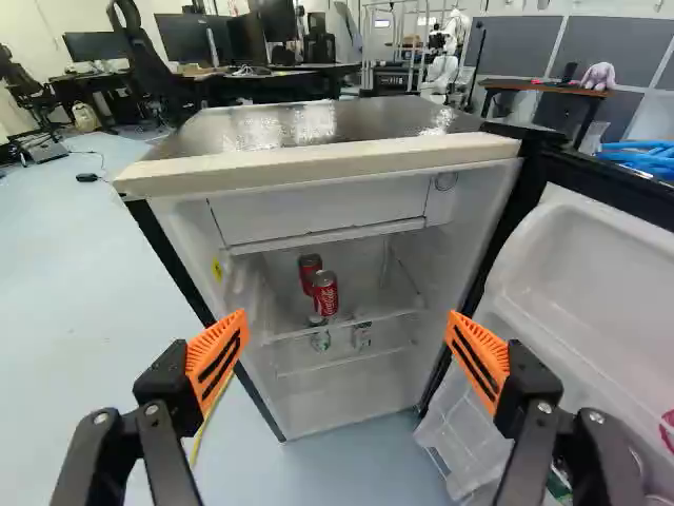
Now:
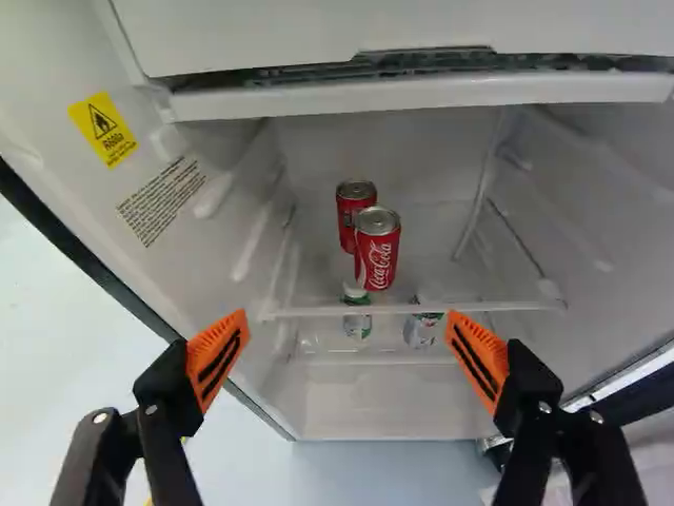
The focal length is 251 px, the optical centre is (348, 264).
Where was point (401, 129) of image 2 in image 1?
hidden
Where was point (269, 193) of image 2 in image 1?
[256, 267]
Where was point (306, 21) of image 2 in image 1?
[290, 227]
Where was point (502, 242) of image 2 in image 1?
[400, 275]
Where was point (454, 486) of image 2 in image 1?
[401, 441]
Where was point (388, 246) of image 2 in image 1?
[331, 290]
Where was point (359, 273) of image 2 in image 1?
[317, 307]
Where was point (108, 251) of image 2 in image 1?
[220, 316]
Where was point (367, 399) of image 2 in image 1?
[335, 396]
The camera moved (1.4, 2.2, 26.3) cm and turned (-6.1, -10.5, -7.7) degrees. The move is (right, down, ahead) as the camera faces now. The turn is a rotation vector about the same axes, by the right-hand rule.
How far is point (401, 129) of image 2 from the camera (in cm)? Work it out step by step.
Match in image 1: hidden, so can't triangulate
Depth by eye: about 42.3 cm
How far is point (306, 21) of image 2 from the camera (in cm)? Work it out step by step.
Match in image 1: (290, 227)
Lens distortion: small
Corrected for the turn = (290, 227) rotated by (6.1, 10.5, 7.7) degrees = (343, 196)
Parallax in y = 196 - 21 = 175 px
Pixels from centre = 196 - 264 = -68 px
Depth = (focal length * move down - pixels from centre * move ahead) / parallax = (251 * 2.2 - (-68) * 26.3) / 175 = (552.2 - (-1788.4)) / 175 = 2340.6 / 175 = 13.4 cm
